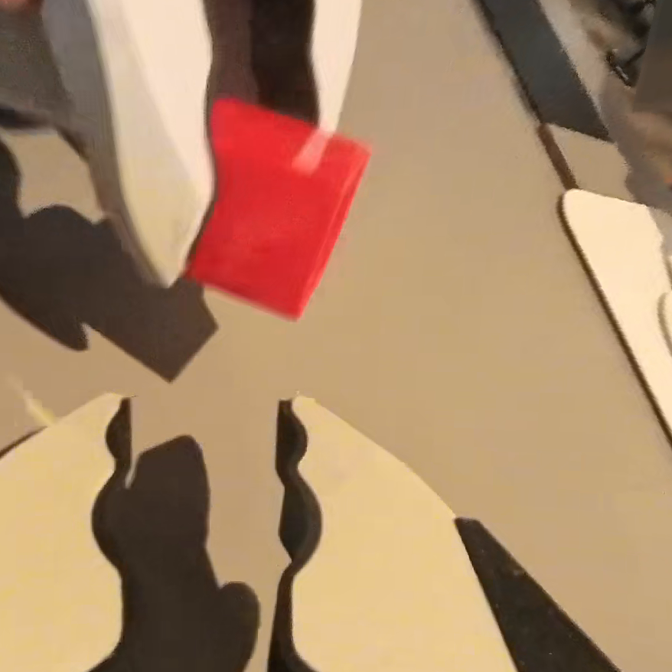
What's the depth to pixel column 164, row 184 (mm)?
120mm
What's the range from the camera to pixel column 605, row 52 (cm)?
412.4cm
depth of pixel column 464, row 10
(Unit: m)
0.487m
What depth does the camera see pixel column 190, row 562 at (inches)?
6.1in
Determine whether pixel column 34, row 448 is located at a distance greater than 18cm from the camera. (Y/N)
N
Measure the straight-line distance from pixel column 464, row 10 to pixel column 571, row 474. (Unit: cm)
33.8cm
